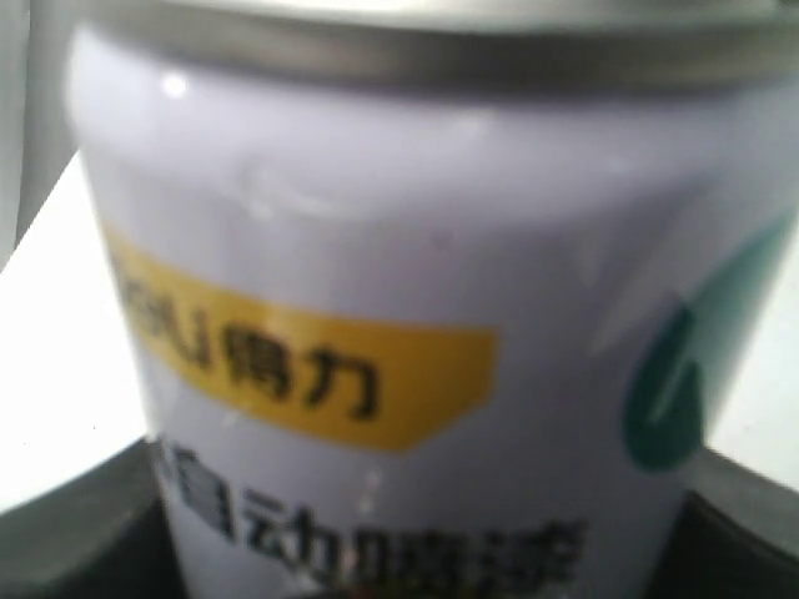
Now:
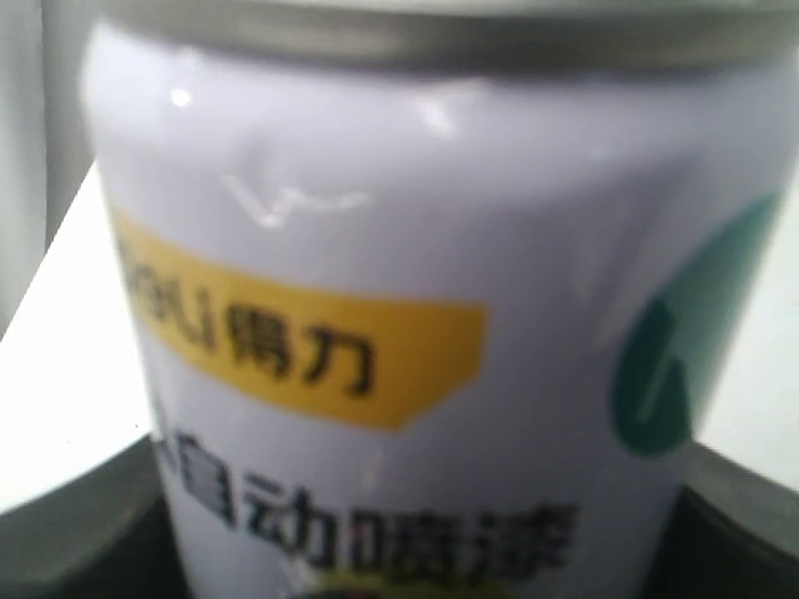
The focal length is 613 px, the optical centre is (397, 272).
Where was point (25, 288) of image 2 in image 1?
out of view
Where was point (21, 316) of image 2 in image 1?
out of view
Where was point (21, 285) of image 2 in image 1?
out of view
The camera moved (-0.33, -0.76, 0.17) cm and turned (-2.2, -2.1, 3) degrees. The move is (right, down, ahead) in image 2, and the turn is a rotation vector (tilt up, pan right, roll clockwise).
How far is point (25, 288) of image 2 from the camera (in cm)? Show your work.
In image 1: out of view, so can't triangulate
Estimated depth ≈ 72.0 cm
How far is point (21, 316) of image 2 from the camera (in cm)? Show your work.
In image 1: out of view, so can't triangulate
Estimated depth ≈ 47.7 cm
